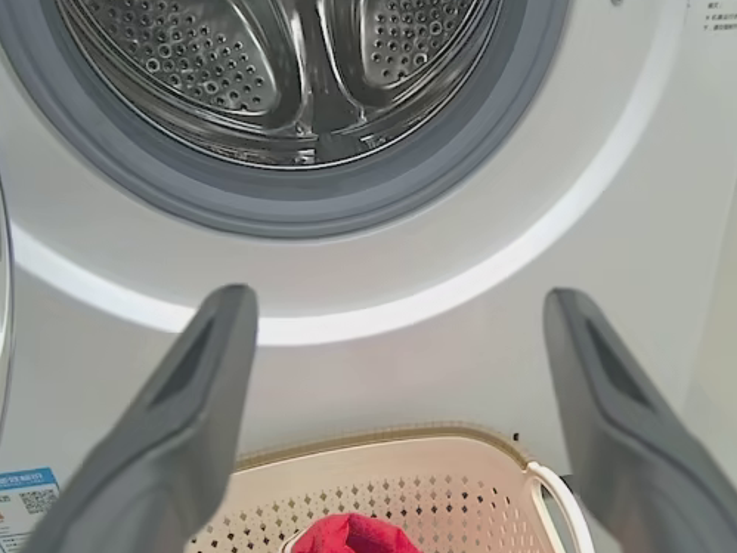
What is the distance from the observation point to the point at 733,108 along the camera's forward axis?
1.421ft

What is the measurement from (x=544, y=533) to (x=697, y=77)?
29.5 cm

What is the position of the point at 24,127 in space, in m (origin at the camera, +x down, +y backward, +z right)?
(-0.083, -0.413, -0.192)

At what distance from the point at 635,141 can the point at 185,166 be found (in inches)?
11.01

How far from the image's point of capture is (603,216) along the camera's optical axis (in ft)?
1.539

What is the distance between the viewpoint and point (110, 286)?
47.5 cm

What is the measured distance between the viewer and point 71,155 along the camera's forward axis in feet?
1.401

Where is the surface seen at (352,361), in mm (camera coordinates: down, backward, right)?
(58, -515, -10)

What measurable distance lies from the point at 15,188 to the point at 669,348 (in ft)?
1.517

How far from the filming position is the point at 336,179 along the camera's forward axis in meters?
0.467

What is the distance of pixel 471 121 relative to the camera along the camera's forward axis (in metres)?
0.437

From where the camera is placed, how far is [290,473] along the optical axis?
1.757 ft

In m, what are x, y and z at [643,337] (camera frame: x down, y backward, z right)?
(0.046, -0.541, 0.204)

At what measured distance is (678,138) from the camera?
1.450ft

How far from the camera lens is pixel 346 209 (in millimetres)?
463

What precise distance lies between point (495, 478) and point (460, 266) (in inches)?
5.91

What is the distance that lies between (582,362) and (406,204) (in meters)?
0.385

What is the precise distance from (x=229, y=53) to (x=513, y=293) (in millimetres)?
408
